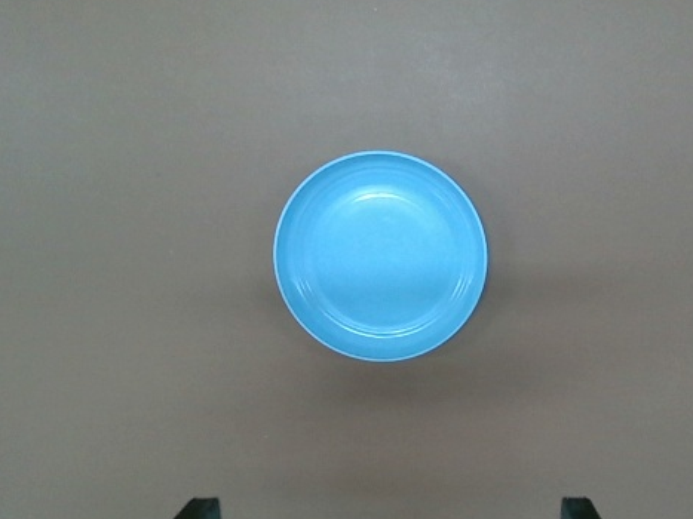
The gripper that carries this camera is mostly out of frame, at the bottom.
pointing at the blue plate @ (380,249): required horizontal and vertical move
Use millimetres. 36 mm left and 69 mm up
How far must the end effector move forward until its tips are level with the blue plate (millimetres)? 389 mm
